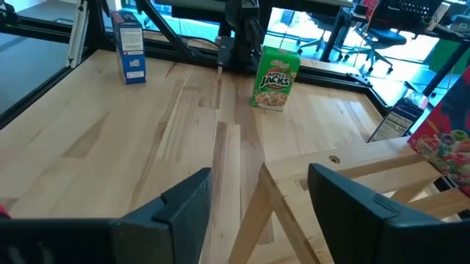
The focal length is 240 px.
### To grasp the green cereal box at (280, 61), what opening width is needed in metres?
0.074 meters

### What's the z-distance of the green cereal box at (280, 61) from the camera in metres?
0.455 meters

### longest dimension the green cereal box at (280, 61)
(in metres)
0.126 meters

